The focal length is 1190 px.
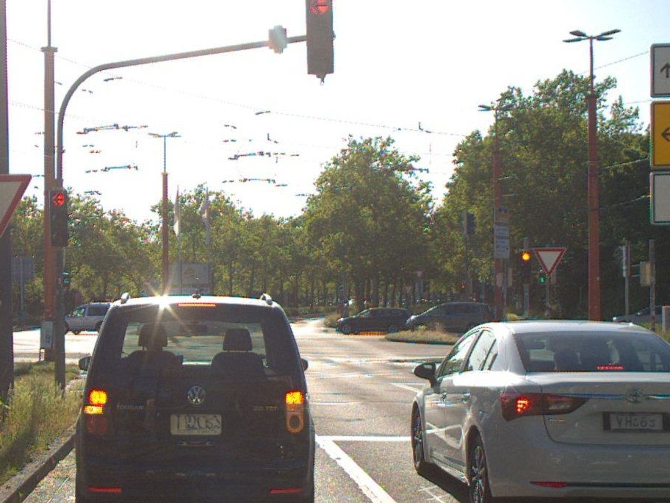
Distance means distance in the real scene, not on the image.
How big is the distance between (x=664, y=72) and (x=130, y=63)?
10878 mm

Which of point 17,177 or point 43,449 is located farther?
point 17,177

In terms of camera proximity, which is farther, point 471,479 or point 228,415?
point 471,479

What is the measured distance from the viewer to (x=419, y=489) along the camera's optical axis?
10.5 m

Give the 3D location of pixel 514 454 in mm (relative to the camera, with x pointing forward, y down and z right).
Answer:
(8568, 1379, 1269)

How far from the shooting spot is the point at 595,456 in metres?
8.30

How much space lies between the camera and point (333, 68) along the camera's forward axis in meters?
17.1

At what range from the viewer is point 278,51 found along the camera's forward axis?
17232 mm

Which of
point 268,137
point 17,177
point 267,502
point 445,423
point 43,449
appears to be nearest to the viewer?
point 267,502

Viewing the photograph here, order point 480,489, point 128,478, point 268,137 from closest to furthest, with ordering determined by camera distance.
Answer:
point 128,478 < point 480,489 < point 268,137

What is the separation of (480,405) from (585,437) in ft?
3.55

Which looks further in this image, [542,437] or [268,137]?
[268,137]

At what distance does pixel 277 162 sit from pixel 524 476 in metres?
28.5

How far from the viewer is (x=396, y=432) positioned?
622 inches

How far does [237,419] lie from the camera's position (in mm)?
8003

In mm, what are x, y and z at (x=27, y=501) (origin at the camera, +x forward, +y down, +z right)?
(9286, 1916, -2465)

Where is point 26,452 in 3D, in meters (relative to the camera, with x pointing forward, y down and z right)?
(11.12, 1.84, -2.96)

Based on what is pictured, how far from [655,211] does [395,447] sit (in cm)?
1119

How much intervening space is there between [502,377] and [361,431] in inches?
271

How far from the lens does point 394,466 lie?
12115mm

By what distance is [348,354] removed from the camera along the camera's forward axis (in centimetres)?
4242

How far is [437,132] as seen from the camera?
35229 mm

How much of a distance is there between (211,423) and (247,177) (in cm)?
2921
